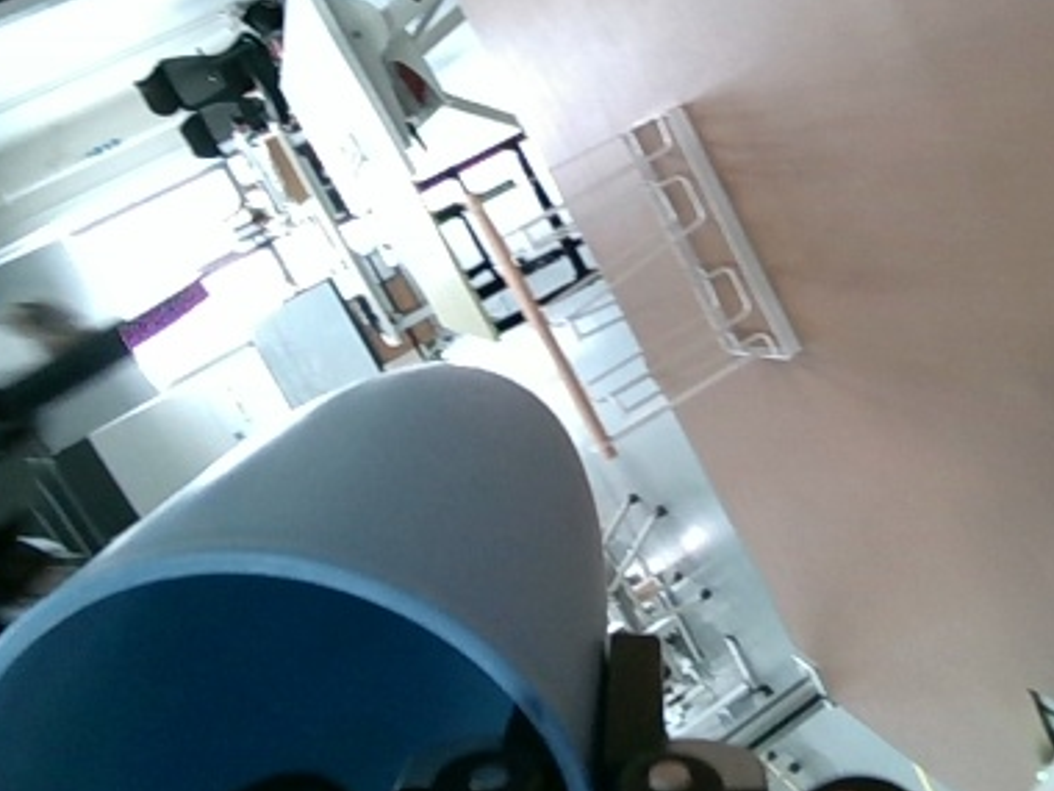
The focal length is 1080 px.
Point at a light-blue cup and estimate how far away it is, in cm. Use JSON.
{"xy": [445, 614], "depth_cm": 11.7}
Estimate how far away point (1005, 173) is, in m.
0.565
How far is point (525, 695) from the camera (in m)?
0.121
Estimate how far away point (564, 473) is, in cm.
17.3
